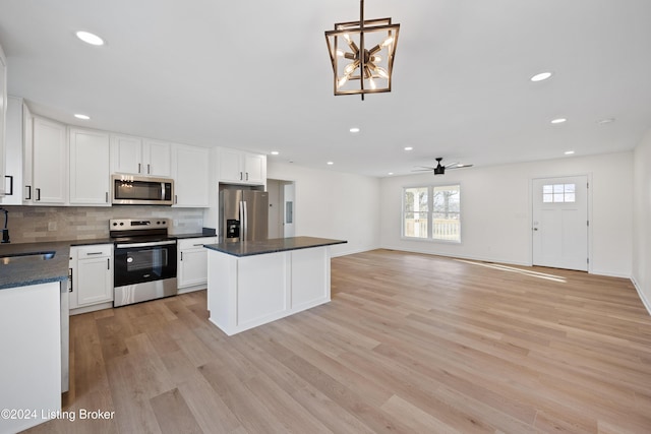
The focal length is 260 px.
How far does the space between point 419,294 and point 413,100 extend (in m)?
2.88

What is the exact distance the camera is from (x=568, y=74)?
7.04 feet

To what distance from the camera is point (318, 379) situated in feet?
6.77

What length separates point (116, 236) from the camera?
12.6 ft

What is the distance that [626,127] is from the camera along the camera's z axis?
3531 mm

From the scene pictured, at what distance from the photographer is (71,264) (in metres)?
3.20

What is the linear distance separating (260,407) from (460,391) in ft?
4.71

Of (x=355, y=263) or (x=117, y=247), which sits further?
(x=355, y=263)

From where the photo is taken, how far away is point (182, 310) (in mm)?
3449

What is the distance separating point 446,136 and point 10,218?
584 centimetres

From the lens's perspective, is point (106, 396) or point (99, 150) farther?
point (99, 150)

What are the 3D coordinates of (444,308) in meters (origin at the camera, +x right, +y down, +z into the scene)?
(1.60, 1.23, 3.53)

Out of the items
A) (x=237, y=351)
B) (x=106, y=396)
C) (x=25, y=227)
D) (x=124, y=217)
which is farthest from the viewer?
(x=124, y=217)

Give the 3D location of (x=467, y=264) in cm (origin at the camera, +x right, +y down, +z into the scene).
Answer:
(343, 116, 634)

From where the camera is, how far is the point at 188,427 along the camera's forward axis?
1602 millimetres

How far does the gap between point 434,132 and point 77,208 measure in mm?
5152

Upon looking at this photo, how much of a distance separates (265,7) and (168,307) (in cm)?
366

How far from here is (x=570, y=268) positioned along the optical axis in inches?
222

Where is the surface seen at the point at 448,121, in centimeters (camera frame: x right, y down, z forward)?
(154, -120, 329)

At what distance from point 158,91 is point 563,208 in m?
7.56

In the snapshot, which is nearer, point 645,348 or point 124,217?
point 645,348

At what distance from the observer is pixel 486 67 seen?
6.72 ft

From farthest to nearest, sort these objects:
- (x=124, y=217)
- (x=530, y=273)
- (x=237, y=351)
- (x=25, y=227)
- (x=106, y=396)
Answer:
(x=530, y=273) → (x=124, y=217) → (x=25, y=227) → (x=237, y=351) → (x=106, y=396)
